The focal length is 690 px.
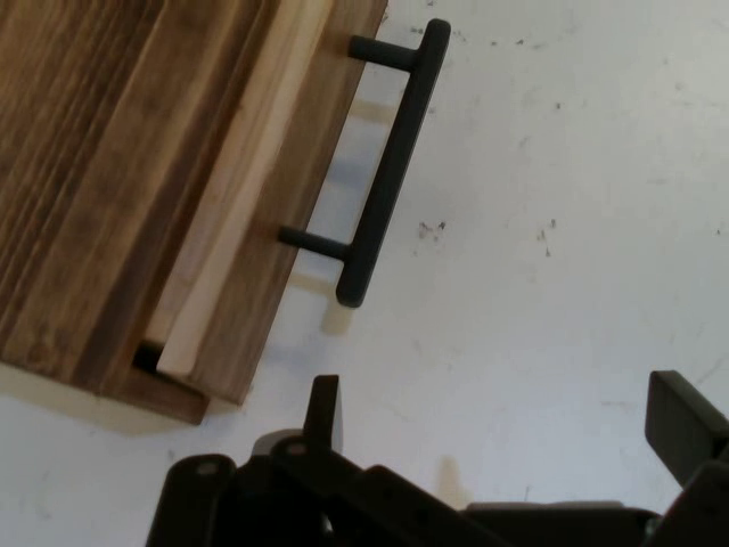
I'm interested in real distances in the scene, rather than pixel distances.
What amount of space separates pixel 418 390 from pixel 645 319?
0.144m

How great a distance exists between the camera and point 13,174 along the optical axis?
12.93 inches

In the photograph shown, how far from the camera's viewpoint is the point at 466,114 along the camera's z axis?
475mm

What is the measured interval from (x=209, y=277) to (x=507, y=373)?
7.64 inches

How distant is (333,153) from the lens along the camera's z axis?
472mm

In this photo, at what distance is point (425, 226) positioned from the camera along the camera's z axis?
17.79 inches

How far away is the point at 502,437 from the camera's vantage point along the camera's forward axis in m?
0.407

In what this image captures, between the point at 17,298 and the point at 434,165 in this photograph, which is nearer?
the point at 17,298

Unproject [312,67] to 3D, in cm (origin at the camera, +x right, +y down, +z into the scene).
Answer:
(-2.8, -10.8, 36.4)

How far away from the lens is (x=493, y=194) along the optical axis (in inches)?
17.90

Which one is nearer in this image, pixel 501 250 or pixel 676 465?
pixel 676 465

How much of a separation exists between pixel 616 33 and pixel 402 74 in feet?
0.497

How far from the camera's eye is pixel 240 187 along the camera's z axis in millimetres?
339

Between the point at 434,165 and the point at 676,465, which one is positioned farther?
the point at 434,165

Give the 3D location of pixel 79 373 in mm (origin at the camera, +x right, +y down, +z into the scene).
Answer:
(-122, 43, 297)

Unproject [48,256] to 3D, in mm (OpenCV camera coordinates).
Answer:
(-143, -7, 314)

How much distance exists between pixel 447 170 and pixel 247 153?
16.5cm

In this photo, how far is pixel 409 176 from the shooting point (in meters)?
0.464

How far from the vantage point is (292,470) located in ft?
0.397

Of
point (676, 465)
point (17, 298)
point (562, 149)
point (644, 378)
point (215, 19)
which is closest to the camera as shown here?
point (676, 465)

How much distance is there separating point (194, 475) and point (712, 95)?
18.12 inches

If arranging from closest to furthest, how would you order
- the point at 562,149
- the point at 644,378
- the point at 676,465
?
the point at 676,465 < the point at 644,378 < the point at 562,149

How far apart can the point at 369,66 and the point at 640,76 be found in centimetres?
18.6
